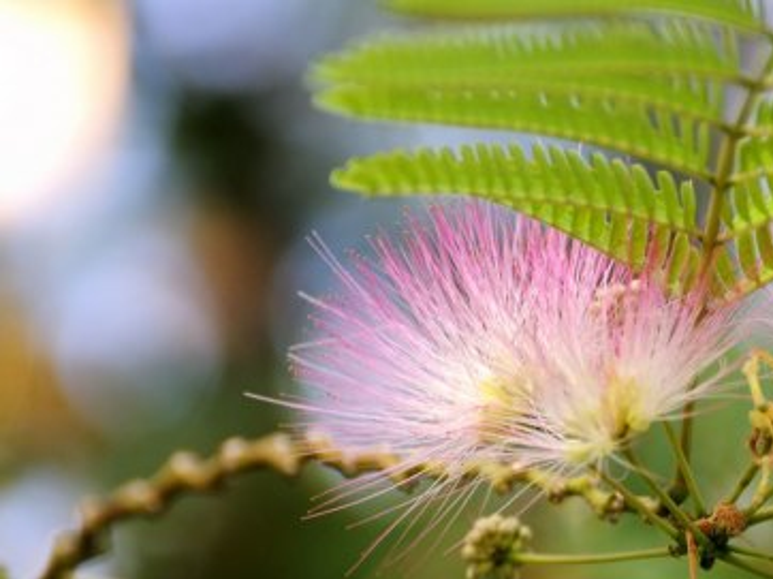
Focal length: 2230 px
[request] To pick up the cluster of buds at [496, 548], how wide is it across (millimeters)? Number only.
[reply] 9
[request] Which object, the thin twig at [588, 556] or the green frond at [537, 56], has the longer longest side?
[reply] green frond
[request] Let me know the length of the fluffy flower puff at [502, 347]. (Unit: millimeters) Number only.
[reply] 60
